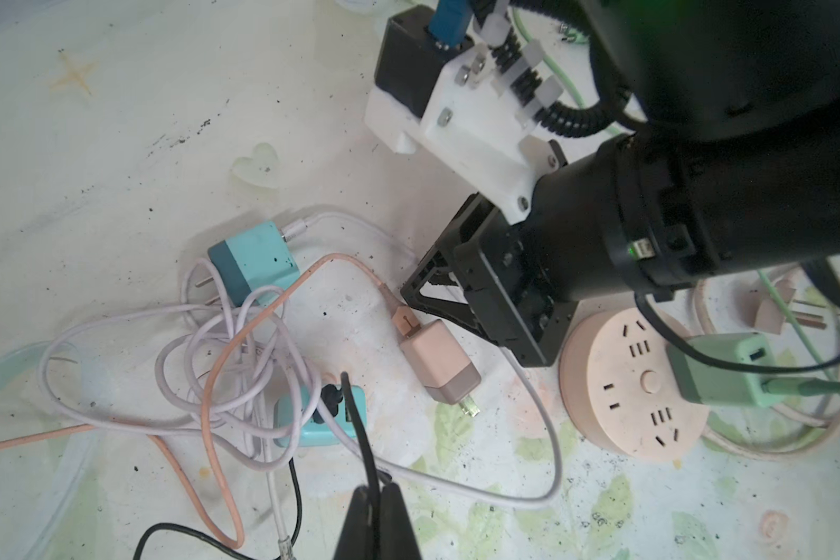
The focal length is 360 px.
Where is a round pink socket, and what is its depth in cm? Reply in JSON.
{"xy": [634, 384], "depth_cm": 24.9}
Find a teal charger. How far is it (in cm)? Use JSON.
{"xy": [317, 417], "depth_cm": 20.9}
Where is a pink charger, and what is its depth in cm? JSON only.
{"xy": [441, 364], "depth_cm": 21.7}
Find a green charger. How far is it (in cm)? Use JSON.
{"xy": [735, 389], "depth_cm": 21.9}
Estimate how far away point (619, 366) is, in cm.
24.9
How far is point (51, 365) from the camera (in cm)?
22.1
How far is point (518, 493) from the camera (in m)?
0.255
